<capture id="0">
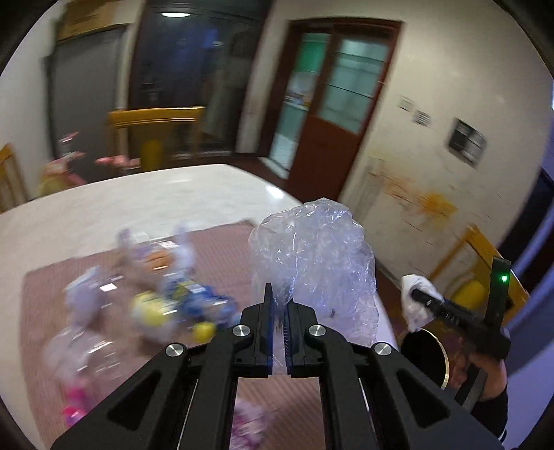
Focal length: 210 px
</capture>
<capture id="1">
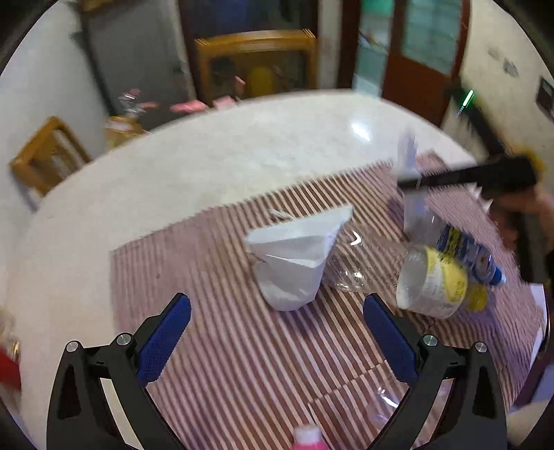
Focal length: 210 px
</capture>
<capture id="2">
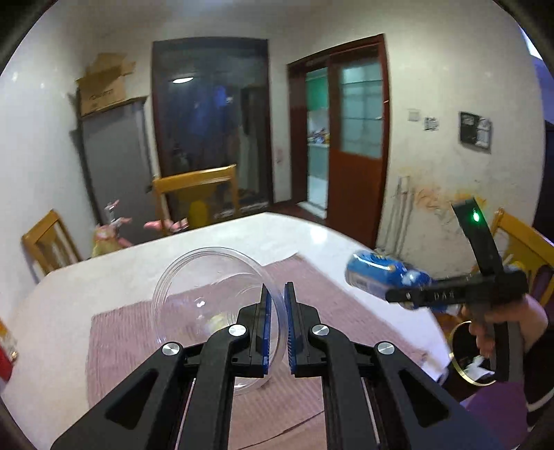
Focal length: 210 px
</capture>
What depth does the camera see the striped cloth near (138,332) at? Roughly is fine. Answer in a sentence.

In camera coordinates, the striped cloth near (138,332) has a depth of 34 centimeters.

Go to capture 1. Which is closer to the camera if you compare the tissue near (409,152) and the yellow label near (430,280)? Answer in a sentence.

From the camera's viewpoint, the closer of the tissue near (409,152) and the yellow label near (430,280) is the yellow label.

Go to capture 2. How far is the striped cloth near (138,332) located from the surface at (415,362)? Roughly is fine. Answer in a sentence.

distance from the striped cloth near (138,332) to the surface at (415,362) is roughly 54 centimeters

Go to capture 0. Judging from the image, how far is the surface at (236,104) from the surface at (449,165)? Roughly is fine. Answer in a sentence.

In the real scene, the surface at (236,104) and the surface at (449,165) are separated by 245 centimeters, point to point.

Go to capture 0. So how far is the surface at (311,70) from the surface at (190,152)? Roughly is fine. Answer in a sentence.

The direct distance between the surface at (311,70) and the surface at (190,152) works out to 230 centimeters.

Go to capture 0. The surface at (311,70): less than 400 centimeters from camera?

Yes.

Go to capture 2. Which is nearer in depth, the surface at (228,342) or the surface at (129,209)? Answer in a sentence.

Weighing the surface at (228,342) against the surface at (129,209) for camera distance, the nearer is the surface at (228,342).

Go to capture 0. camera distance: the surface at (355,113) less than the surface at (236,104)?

Yes.

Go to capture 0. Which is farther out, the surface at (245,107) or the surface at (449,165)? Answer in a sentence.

When the surface at (245,107) and the surface at (449,165) are compared by camera distance, the farther is the surface at (245,107).

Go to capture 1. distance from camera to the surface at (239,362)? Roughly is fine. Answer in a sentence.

In camera coordinates, the surface at (239,362) has a depth of 16 centimeters.

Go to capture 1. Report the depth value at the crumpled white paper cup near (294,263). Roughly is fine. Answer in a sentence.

The range from the camera to the crumpled white paper cup near (294,263) is 17 centimeters.

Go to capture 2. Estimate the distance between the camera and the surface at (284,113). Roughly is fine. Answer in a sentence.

The range from the camera to the surface at (284,113) is 256 centimeters.

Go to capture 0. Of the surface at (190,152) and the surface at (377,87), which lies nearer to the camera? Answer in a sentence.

Checking the surface at (190,152) against the surface at (377,87), the one with less depth is the surface at (190,152).

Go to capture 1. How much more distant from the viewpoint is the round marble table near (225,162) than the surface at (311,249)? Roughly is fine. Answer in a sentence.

The round marble table near (225,162) is more remote from the camera than the surface at (311,249) by 14 centimeters.

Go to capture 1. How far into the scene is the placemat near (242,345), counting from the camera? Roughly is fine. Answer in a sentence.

The range from the camera to the placemat near (242,345) is 17 centimeters.

